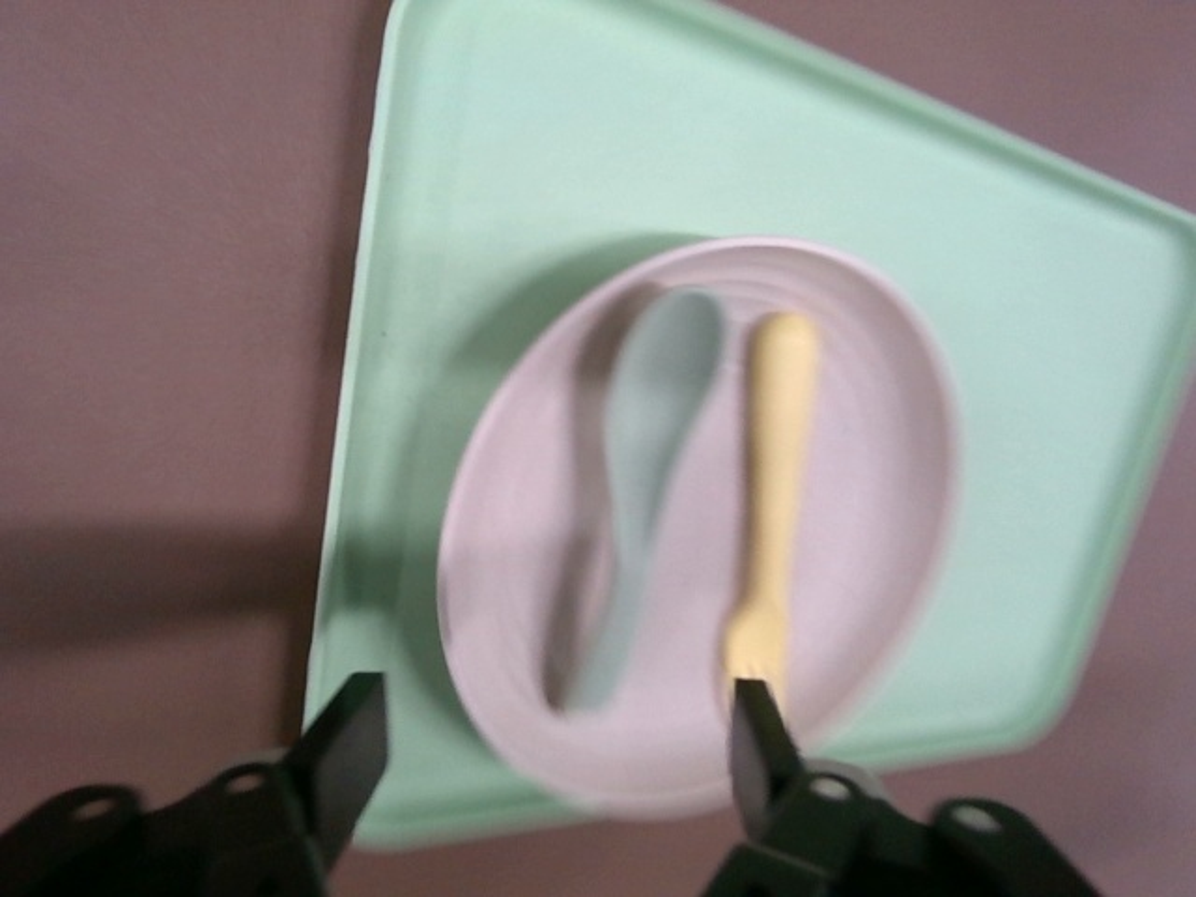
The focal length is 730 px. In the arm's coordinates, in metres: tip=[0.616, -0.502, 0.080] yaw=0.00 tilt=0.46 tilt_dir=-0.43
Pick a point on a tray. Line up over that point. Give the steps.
Tray: pixel (563, 141)
Where the gripper would land: (487, 619)
Offset right in the picture ≈ 0.036 m
Offset up in the picture ≈ 0.135 m
Picture right, in the arm's axes = (cos(yaw), sin(yaw)) = (cos(0.00), sin(0.00)) = (1.000, 0.000)
Picture up, in the arm's axes = (-sin(yaw), cos(yaw)) = (0.000, 1.000)
Move = offset right × picture right + offset up × picture up = 0.036 × (1.000, 0.000) + 0.135 × (0.000, 1.000) = (0.036, 0.135) m
Target = tip + move = (0.616, -0.502) + (0.036, 0.135) = (0.652, -0.367) m
Length of the move = √(0.036² + 0.135²) = 0.140 m
Lined up before the move (within 0.02 m)? 0.140 ≥ 0.02, so no
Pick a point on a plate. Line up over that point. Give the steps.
Plate: pixel (526, 541)
Where the gripper would land: (487, 619)
Offset right in the picture ≈ 0.015 m
Offset up in the picture ≈ 0.020 m
Picture right, in the arm's axes = (cos(yaw), sin(yaw)) = (cos(0.00), sin(0.00)) = (1.000, 0.000)
Picture up, in the arm's axes = (-sin(yaw), cos(yaw)) = (0.000, 1.000)
Move = offset right × picture right + offset up × picture up = 0.015 × (1.000, 0.000) + 0.020 × (0.000, 1.000) = (0.015, 0.020) m
Target = tip + move = (0.616, -0.502) + (0.015, 0.020) = (0.631, -0.482) m
Length of the move = √(0.015² + 0.020²) = 0.025 m
Lined up before the move (within 0.02 m)? 0.025 ≥ 0.02, so no
